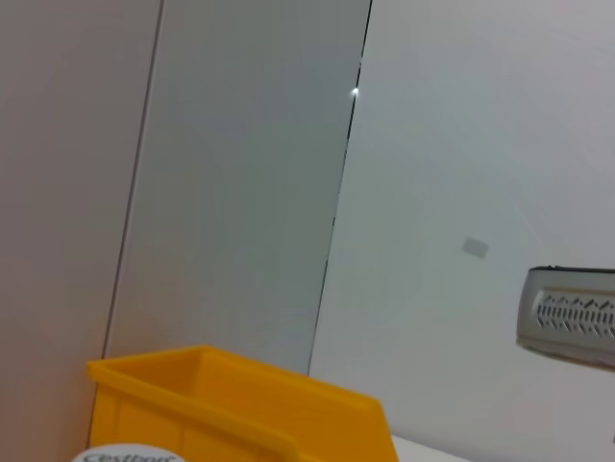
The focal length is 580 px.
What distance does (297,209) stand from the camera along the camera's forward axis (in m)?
0.727

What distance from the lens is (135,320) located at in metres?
0.502

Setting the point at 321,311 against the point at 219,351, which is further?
the point at 321,311

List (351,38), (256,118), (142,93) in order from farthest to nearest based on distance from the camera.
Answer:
(351,38) > (256,118) > (142,93)

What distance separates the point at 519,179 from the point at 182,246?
43.8cm

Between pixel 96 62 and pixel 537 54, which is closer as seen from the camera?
pixel 96 62

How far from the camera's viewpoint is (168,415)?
403mm

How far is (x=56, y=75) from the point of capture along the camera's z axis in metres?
0.401

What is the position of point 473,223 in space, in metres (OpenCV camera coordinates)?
(0.222, -0.013, 0.756)

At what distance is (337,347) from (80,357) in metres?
0.427

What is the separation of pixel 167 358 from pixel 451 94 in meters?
0.507

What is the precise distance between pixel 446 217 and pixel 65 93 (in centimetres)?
51.0

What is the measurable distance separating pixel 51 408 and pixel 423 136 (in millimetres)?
559

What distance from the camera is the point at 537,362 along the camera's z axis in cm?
71.6

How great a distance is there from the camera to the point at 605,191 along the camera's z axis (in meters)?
0.699

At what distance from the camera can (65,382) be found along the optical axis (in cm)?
44.5

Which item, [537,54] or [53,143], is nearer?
[53,143]

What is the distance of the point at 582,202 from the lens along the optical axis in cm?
70.8

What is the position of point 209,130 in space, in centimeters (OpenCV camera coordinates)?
(-8.7, -9.7, 55.3)

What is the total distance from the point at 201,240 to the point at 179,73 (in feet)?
0.512

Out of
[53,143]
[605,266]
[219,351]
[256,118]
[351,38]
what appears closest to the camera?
[53,143]

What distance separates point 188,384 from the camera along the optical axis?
1.742 ft

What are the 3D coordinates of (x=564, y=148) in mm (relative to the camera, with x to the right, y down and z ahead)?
(321, -103, 720)
